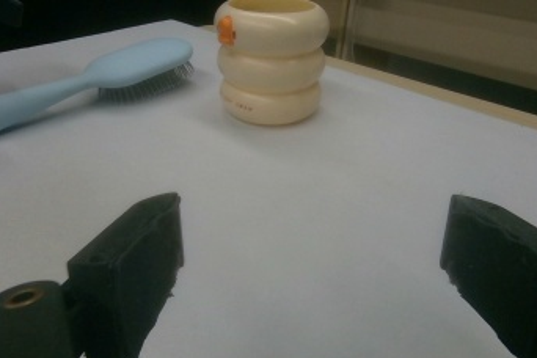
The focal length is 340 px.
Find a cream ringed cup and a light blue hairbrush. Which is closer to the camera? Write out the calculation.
Cream ringed cup: at (272, 66), depth ≈ 29.5 cm
Light blue hairbrush: at (120, 66), depth ≈ 34.5 cm
Comparison: 29.5 < 34.5
Answer: cream ringed cup
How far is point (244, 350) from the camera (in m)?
0.164
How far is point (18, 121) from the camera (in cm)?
31.1
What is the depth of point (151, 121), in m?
0.332
